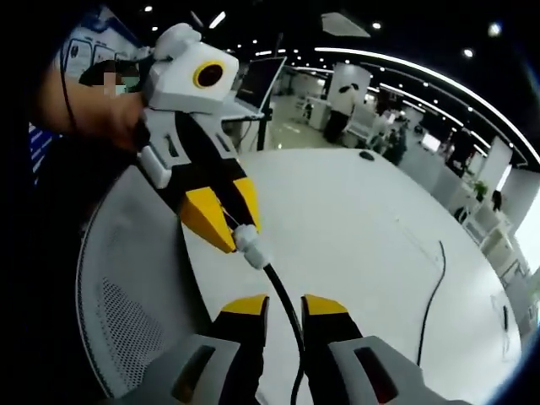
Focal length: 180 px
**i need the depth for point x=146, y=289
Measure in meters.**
0.188 meters

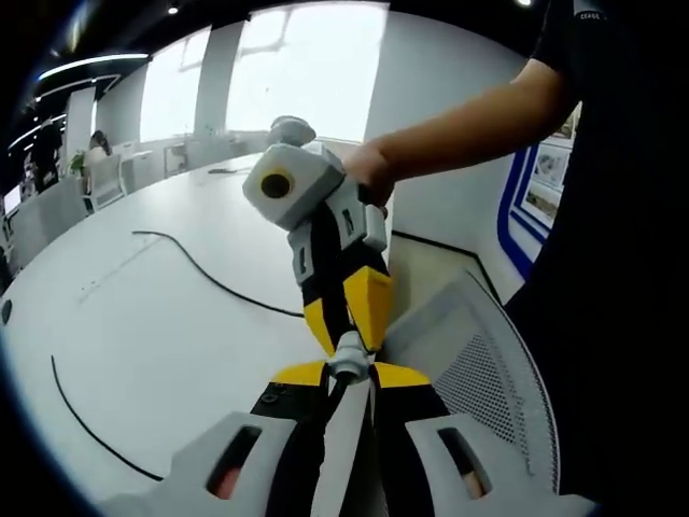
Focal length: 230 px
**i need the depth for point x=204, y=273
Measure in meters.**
0.384 meters

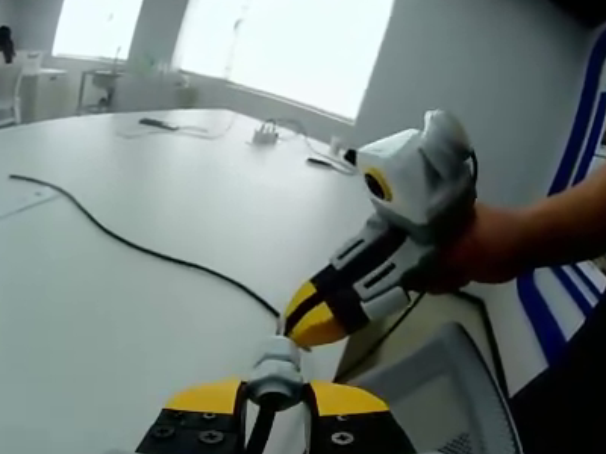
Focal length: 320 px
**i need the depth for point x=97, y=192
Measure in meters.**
0.552 meters

